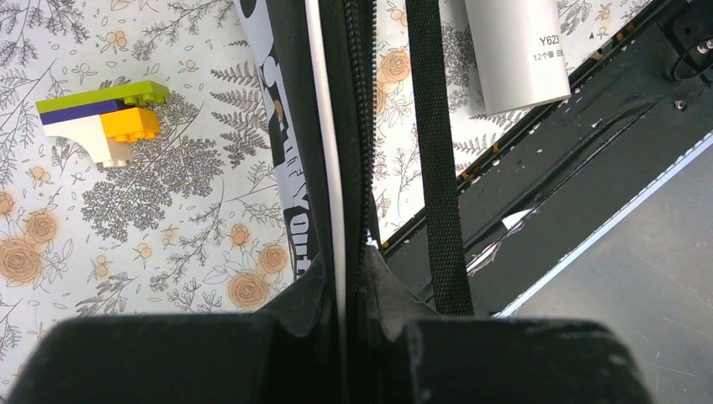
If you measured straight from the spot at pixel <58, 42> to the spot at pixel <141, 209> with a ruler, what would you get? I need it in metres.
Approximately 0.162 metres.
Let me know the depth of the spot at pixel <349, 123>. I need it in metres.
Approximately 0.094 metres.
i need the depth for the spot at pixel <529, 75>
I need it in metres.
Approximately 0.272 metres.
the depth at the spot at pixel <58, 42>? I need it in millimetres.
Approximately 318 millimetres.
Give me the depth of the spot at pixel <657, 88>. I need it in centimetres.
Approximately 33.7 centimetres.
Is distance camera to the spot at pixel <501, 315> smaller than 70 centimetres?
Yes.
